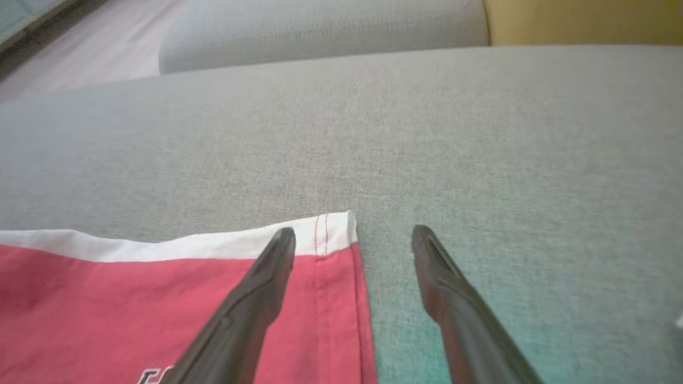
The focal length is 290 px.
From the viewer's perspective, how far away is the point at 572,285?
119mm

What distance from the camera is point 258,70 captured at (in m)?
0.304

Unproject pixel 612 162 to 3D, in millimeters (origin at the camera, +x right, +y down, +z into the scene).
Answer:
(152, -17, 156)

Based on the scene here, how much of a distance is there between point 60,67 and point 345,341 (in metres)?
2.177

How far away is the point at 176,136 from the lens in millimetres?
239

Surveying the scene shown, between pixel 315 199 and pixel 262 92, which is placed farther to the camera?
pixel 262 92

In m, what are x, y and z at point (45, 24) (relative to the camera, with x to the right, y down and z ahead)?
(-2.084, -1.182, 2.041)

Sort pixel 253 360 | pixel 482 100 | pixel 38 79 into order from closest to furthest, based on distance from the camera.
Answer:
pixel 253 360, pixel 482 100, pixel 38 79

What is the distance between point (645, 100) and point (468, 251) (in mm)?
180

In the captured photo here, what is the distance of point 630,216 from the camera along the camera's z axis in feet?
0.438

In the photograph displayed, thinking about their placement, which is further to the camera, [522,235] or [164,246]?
[164,246]

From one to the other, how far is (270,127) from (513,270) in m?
0.184

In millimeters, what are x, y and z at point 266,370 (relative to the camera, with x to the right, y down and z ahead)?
(-31, 73, 114)

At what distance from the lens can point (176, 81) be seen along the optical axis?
1.046 ft

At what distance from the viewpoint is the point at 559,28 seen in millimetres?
335

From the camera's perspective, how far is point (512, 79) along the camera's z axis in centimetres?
22.0

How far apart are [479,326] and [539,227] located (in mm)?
97

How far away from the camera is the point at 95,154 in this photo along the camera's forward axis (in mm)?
246

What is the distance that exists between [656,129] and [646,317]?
0.129 metres

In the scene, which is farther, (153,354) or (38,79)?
(38,79)

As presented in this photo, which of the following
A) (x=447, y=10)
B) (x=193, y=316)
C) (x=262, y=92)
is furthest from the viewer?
(x=447, y=10)

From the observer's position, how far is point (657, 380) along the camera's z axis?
0.093 metres

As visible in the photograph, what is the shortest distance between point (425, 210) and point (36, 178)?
317 millimetres
